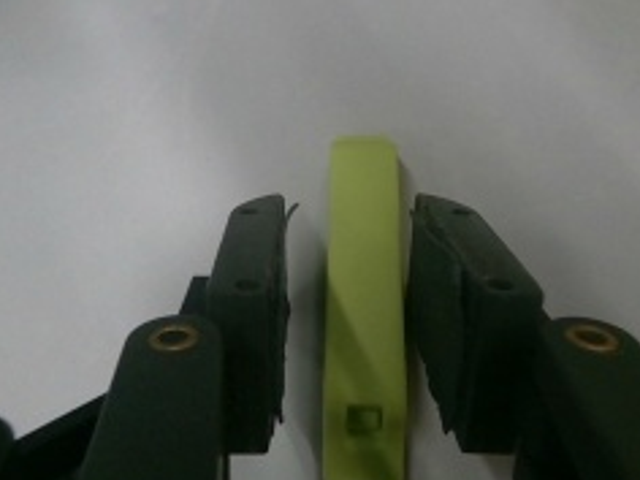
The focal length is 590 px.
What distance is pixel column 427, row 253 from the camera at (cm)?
8.7 centimeters
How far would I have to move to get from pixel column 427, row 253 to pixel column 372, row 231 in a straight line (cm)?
1.0 centimeters
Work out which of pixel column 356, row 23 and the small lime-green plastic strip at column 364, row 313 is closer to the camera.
the small lime-green plastic strip at column 364, row 313
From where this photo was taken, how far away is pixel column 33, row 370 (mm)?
106 millimeters
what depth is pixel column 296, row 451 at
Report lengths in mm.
100 millimeters
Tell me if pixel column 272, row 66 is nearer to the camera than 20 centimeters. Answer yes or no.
yes
